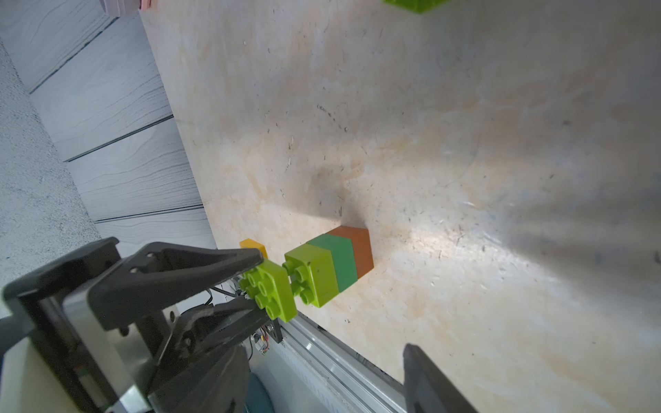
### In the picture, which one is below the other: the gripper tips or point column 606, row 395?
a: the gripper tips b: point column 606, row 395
b: point column 606, row 395

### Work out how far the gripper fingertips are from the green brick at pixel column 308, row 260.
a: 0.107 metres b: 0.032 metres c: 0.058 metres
c: 0.058 metres

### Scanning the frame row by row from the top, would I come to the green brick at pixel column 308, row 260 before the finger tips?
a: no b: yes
b: yes

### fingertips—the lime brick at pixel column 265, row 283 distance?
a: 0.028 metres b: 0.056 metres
b: 0.056 metres

